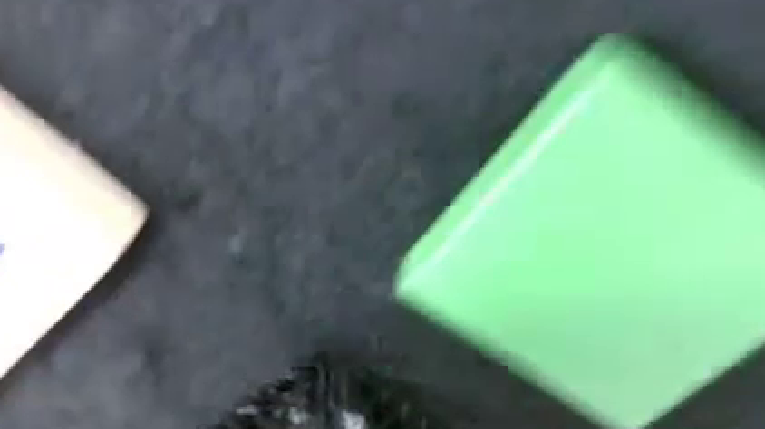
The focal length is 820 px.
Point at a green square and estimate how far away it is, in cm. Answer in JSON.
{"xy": [637, 230], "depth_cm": 9.0}
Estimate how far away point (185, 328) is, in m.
0.125
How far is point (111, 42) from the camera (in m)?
0.097
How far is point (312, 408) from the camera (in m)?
0.120
